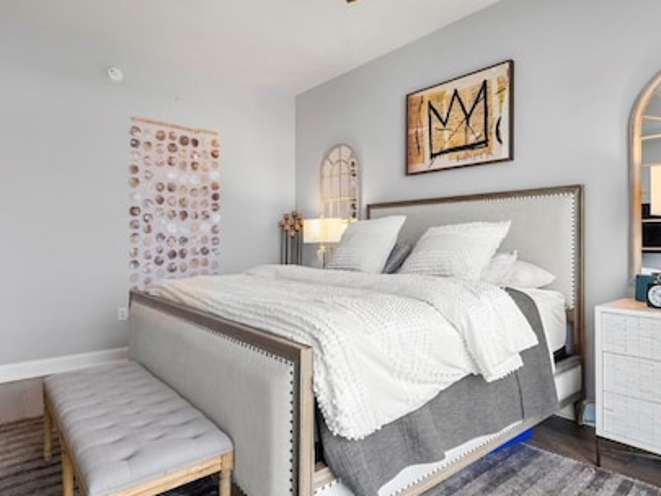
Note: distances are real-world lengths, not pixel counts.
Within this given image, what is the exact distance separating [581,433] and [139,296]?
8.60 ft

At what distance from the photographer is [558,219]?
2.63 m

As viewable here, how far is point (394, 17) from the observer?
10.8ft

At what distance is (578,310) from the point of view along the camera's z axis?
2.55 metres

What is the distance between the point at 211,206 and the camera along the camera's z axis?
14.9ft

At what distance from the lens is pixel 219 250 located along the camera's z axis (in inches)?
181

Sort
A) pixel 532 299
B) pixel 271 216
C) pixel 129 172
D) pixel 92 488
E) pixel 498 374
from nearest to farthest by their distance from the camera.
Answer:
pixel 92 488
pixel 498 374
pixel 532 299
pixel 129 172
pixel 271 216

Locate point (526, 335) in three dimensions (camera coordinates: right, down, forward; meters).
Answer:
(0.89, 0.39, 1.96)

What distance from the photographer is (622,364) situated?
1932mm

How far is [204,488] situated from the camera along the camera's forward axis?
1963 millimetres

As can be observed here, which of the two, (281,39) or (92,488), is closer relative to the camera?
(92,488)

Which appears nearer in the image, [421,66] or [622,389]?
[622,389]

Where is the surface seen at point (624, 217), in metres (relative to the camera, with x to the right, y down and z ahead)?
(1.65, -0.17, 2.38)

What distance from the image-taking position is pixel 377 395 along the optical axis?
4.66 feet

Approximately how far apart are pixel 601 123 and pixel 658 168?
0.66 metres

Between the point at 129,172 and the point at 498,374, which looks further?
the point at 129,172

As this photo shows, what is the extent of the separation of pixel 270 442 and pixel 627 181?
2.28 metres

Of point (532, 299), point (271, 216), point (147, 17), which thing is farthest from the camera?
point (271, 216)

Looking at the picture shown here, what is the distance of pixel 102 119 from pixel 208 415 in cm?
316

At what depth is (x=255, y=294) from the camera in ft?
6.99

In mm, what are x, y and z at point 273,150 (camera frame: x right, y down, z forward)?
(-600, -1064, 4973)

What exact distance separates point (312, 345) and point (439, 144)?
2523 millimetres

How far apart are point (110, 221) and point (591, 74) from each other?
12.4 ft
